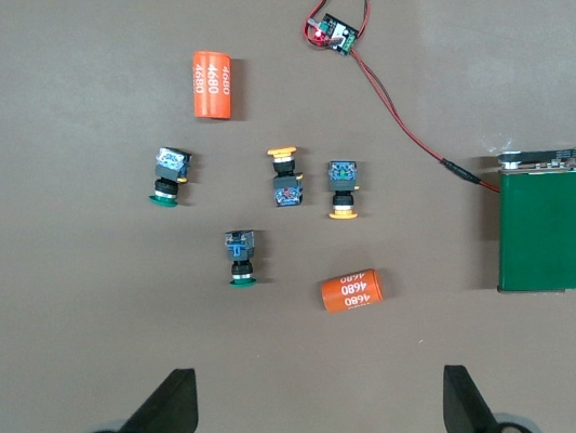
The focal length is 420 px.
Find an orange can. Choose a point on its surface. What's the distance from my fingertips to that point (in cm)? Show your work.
Where the fingertips would meet: at (322, 376), depth ≈ 16.4 cm
Orange can: at (210, 66), depth ≈ 52.5 cm
Ahead = object depth − fingertip depth = 52.5 − 16.4 = 36.1 cm
Right of the fingertips ≈ -16.5 cm
Down from the fingertips ≈ -25.2 cm
Straight-line distance = √(ahead² + right² + down²) = √(36.1² + (-16.5)² + (-25.2)²) = 47.0 cm
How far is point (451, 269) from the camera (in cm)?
60.3
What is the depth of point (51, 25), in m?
0.563
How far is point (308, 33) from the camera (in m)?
0.541
